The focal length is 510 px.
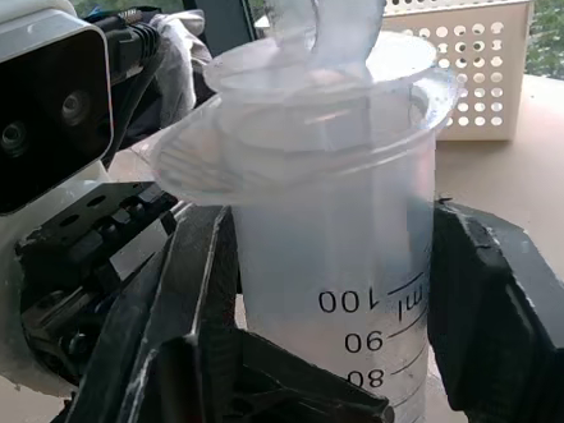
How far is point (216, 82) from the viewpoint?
81 millimetres

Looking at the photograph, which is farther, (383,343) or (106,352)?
(383,343)

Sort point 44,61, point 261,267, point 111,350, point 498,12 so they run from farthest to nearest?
point 498,12, point 44,61, point 261,267, point 111,350

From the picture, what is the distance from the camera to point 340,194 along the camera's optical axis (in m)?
0.07

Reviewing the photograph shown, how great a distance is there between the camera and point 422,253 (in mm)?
85

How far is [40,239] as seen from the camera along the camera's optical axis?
0.14m

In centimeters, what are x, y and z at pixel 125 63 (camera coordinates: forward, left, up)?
(16.3, 5.1, 4.8)

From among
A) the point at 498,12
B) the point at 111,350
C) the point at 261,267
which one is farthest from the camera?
the point at 498,12

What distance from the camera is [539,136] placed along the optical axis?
0.45m

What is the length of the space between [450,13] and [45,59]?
391 mm

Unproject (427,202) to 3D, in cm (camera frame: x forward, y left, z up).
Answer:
(8.2, -2.4, 0.1)

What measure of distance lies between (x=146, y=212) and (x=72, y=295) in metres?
0.03

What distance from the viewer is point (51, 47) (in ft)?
0.39

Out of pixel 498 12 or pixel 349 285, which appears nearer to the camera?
pixel 349 285

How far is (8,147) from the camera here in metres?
0.12

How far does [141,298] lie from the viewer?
69 mm

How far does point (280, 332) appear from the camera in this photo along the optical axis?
0.09m

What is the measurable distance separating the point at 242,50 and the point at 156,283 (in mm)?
43

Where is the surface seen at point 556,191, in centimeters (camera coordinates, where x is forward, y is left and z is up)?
(38.4, -20.8, 1.6)

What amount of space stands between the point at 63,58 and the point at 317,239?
8.7 centimetres

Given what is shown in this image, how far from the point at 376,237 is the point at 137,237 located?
0.08 meters

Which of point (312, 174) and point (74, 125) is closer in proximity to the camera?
point (312, 174)

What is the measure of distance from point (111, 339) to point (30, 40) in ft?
0.29
